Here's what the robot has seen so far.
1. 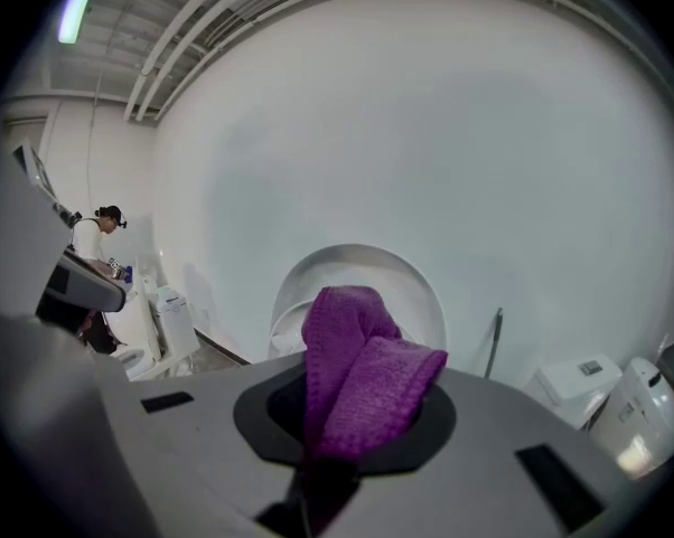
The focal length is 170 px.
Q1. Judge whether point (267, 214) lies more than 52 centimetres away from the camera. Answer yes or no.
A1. Yes.

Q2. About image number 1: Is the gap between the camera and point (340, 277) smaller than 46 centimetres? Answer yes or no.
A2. Yes.

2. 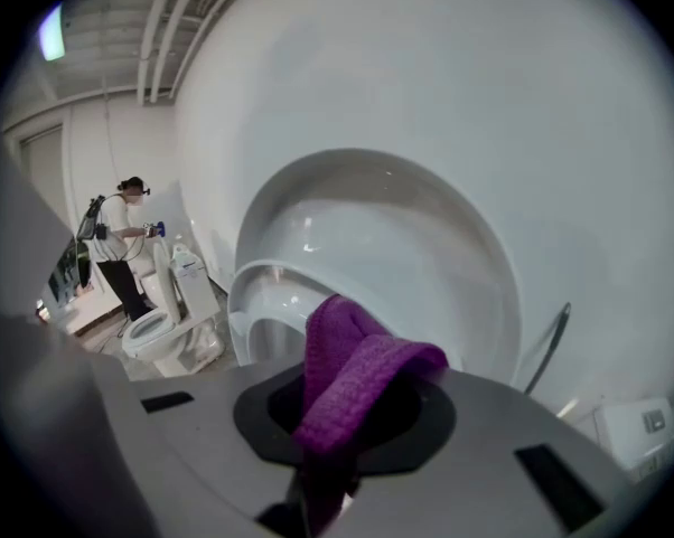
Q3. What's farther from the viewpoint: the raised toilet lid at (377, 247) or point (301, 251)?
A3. Point (301, 251).

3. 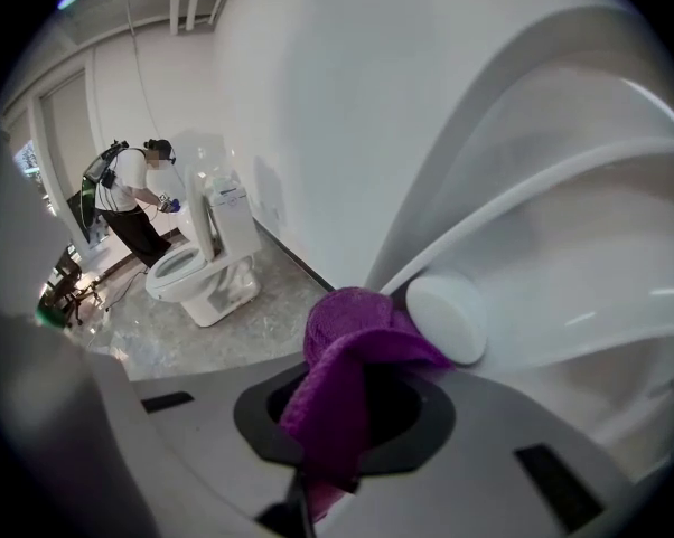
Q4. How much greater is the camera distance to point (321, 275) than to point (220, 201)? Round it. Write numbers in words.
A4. Forty-six centimetres.

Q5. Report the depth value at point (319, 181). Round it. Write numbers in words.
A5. Sixty-eight centimetres.

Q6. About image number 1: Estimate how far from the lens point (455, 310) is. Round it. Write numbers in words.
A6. Fifty-two centimetres.

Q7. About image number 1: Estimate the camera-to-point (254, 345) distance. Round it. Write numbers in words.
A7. One hundred two centimetres.

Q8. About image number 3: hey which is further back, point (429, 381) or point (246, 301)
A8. Point (246, 301).

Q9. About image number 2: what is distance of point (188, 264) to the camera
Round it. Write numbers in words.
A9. Seventy-eight centimetres.

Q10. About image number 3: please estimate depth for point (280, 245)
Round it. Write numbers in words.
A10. One hundred forty-nine centimetres.

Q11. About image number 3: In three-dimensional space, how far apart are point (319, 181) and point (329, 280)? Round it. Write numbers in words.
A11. Fifty-seven centimetres.

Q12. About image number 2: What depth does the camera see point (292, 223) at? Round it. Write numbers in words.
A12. Twenty-two centimetres.

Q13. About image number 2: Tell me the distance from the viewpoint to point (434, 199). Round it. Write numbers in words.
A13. Twelve centimetres.

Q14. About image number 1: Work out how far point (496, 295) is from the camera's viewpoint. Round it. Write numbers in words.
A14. Forty-five centimetres.

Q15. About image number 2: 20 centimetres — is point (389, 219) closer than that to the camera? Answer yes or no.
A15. Yes.

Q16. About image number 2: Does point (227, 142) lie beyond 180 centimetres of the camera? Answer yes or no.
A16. No.

